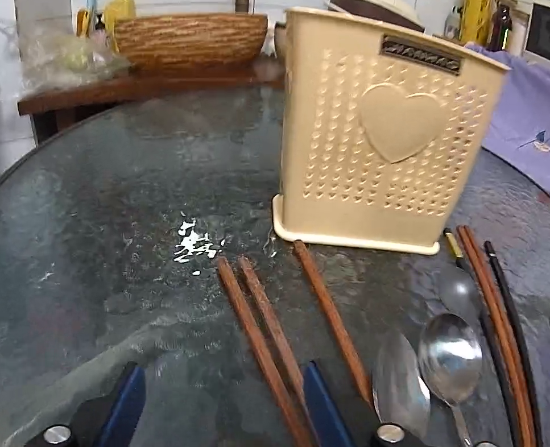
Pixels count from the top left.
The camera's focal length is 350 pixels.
Q1. In the actual world, the point at (147, 17) is how far from the point at (53, 179) (centimeters)?
A1. 51.4

Q2. distance camera the point at (291, 226)
(in centimeters)
A2. 24.6

Q3. How far is the point at (506, 133) away from the point at (291, 226) (centimeters)?
A3. 75.4

Q4. Need depth of the point at (219, 182) from the camera. (in centimeters)
A4. 31.4

Q5. How far does the point at (432, 112) lie from the point of view of this shot (centimeters)?
A5. 19.2

